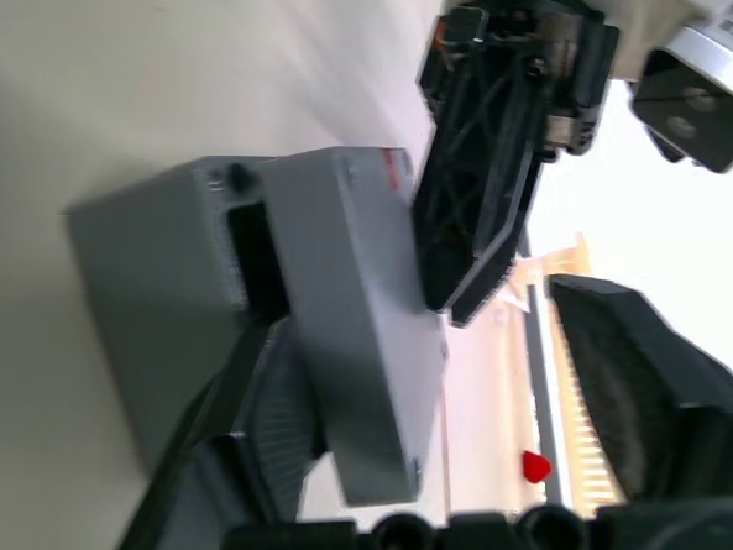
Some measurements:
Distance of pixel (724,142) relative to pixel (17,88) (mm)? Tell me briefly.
The 3D distance between pixel (17,88) and pixel (724,142) comes to 178 millimetres.
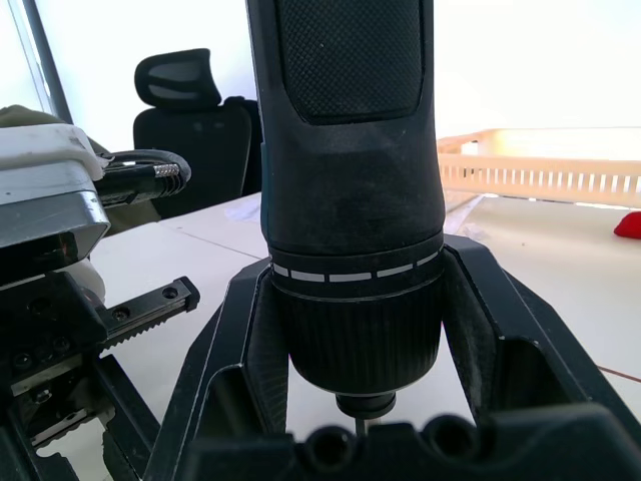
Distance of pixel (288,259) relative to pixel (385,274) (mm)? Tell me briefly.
The 3D distance between pixel (385,274) and pixel (288,259) comes to 18 millimetres.
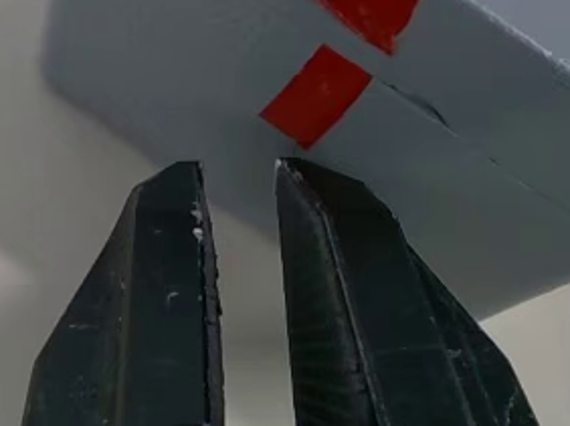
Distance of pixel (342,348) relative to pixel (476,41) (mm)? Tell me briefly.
The 3D distance between pixel (476,41) and pixel (342,348) comes to 32 millimetres.
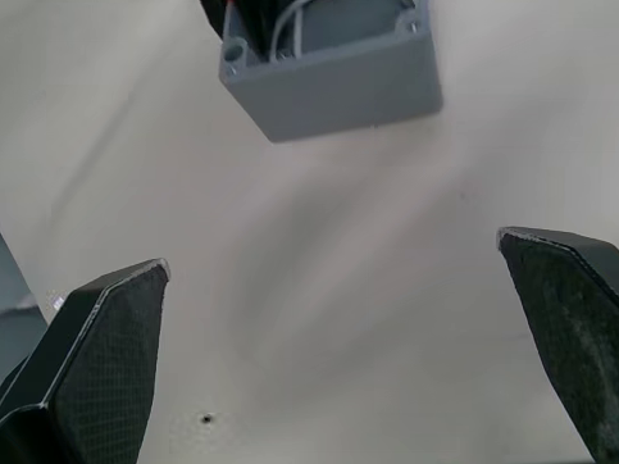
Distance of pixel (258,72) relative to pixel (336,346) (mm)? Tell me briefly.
The 3D distance between pixel (336,346) and pixel (258,72) comes to 92 millimetres.
